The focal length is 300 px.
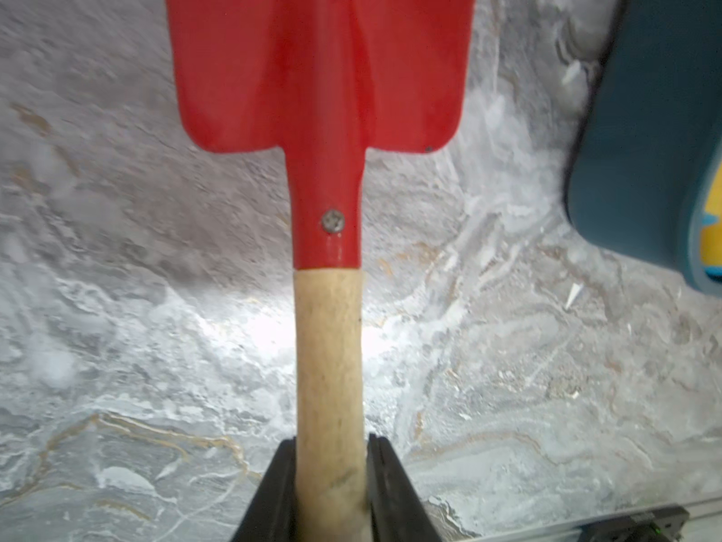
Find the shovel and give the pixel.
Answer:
(320, 94)

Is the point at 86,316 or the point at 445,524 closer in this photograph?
the point at 86,316

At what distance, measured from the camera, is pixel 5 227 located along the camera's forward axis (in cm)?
9.8

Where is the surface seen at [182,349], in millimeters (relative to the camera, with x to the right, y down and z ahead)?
(-84, 35, 134)

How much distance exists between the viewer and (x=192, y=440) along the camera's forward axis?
149 mm

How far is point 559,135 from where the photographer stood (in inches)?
7.14

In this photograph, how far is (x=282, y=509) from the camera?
6.3cm

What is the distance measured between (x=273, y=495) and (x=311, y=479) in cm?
1.1

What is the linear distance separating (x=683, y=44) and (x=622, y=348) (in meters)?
0.21

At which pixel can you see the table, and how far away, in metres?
(72,305), 0.112 metres

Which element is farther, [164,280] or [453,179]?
[453,179]

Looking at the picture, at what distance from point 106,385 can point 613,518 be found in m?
0.51

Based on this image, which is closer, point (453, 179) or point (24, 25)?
point (24, 25)

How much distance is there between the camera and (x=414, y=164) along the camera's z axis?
6.03 inches

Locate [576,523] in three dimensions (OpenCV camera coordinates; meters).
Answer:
(0.228, 0.251, 0.341)

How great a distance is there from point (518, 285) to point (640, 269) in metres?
0.12

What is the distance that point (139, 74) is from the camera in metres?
0.10

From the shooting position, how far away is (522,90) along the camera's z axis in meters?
0.16

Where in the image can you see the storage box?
[639,140]

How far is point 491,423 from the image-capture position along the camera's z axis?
235 millimetres
